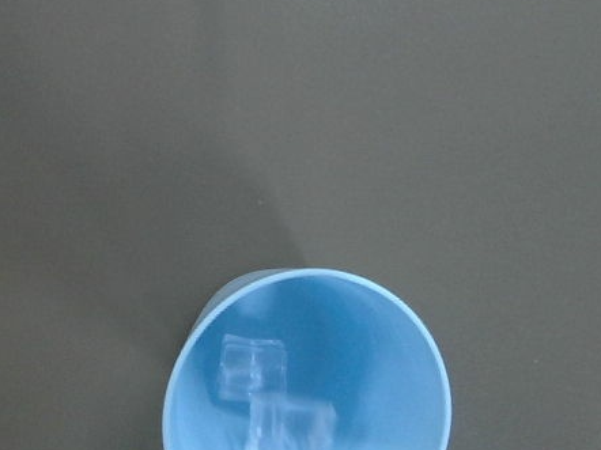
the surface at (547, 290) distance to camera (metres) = 0.268
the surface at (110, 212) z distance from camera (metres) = 0.233
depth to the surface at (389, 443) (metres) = 0.197
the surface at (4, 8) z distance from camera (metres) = 0.222
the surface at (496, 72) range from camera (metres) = 0.259
